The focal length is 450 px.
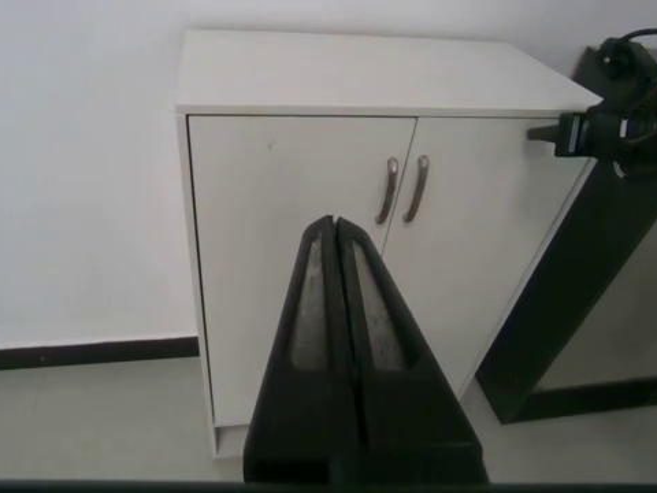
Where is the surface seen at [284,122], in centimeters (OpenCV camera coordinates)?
(-3.8, -10.2, 37.1)

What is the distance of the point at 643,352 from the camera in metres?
0.811

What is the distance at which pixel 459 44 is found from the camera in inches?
22.89

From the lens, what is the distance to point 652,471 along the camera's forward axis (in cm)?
87.1

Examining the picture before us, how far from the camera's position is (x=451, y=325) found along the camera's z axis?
2.030ft

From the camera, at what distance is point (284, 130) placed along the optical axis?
376 millimetres

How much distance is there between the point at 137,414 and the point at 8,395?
23.7cm

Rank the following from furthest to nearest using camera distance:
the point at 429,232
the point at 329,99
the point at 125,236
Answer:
1. the point at 125,236
2. the point at 429,232
3. the point at 329,99

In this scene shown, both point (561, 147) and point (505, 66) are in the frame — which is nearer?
point (561, 147)

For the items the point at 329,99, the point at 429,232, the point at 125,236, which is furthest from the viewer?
the point at 125,236

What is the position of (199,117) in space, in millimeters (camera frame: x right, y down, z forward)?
(-102, -101, 347)

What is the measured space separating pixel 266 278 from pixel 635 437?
86.2cm

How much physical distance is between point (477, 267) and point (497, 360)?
38.8cm

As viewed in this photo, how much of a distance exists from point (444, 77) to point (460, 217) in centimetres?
14.4

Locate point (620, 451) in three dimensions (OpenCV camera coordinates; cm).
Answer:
(55.5, 39.1, 88.8)

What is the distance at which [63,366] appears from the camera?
2.689 ft

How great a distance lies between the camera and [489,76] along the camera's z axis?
48.9cm

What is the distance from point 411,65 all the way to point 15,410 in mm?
849

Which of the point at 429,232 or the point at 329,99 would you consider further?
the point at 429,232

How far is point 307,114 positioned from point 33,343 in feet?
2.368

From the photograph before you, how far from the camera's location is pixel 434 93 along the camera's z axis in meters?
0.427

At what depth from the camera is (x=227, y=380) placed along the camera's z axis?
590 millimetres
